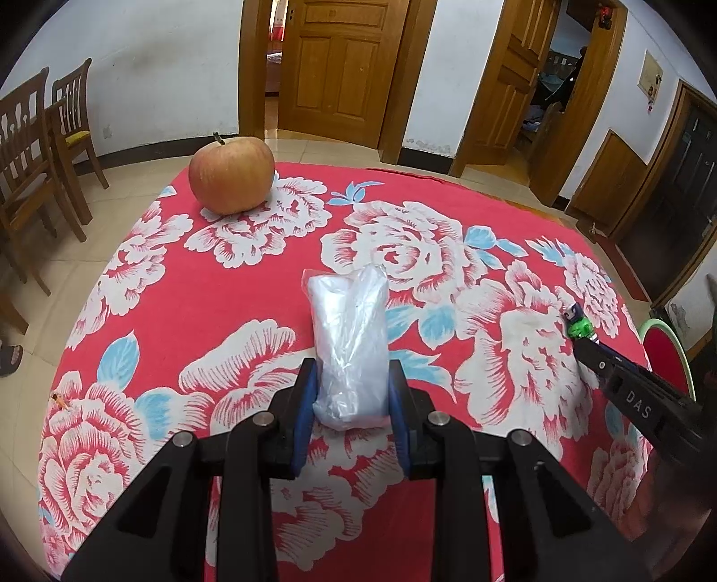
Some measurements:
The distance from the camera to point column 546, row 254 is 25 cm.
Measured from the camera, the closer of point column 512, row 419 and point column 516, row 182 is point column 512, row 419.
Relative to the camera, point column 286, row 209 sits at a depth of 22 cm.
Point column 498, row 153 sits 190 cm from the camera.
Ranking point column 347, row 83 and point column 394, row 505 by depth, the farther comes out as point column 347, row 83.
